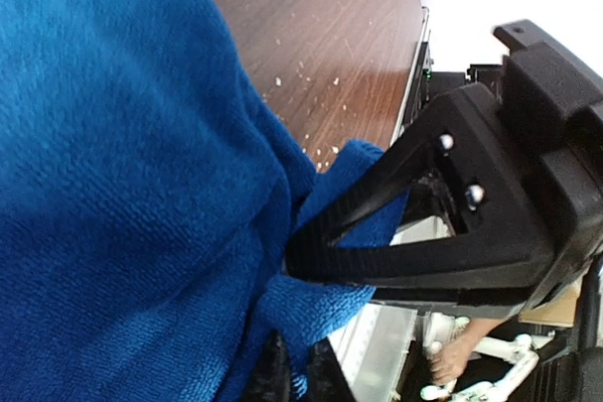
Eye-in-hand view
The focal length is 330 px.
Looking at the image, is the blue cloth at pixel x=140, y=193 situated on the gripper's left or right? left
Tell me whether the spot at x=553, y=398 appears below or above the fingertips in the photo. below
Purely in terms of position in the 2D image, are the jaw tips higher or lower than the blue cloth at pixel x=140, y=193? lower
